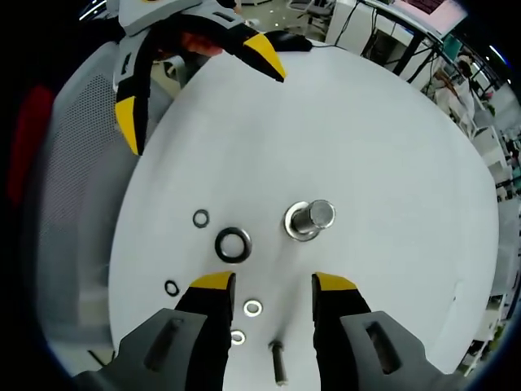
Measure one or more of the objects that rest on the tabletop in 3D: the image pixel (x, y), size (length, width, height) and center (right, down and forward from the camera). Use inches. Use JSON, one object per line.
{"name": "metal bolt", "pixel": [319, 215], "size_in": [0.7, 0.7, 2.6], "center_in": [1.4, 0.8, 5.2]}

